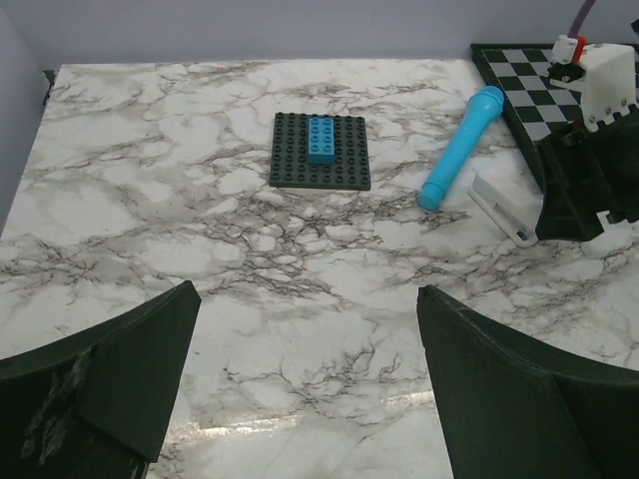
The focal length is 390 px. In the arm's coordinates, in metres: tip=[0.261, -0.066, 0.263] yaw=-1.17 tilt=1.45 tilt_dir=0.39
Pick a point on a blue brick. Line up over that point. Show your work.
Blue brick: pixel (320, 127)
Where the gripper would land: (296, 412)
Error right in the picture ~ 0.021 m
Error up in the picture ~ 0.342 m
Picture right, in the arm's axes = (cos(yaw), sin(yaw)) = (cos(-1.17), sin(-1.17)) = (0.390, -0.921)
Picture up, in the arm's axes = (-sin(yaw), cos(yaw)) = (0.921, 0.390)
Move = error right * picture right + error up * picture up = 0.021 * (0.390, -0.921) + 0.342 * (0.921, 0.390) = (0.323, 0.114) m
Goal = tip + move = (0.261, -0.066) + (0.323, 0.114) = (0.584, 0.048) m
Distance to move = sqrt(0.323**2 + 0.114**2) = 0.343 m
Lined up to begin with (within 0.02 m)? 0.343 >= 0.02, so no
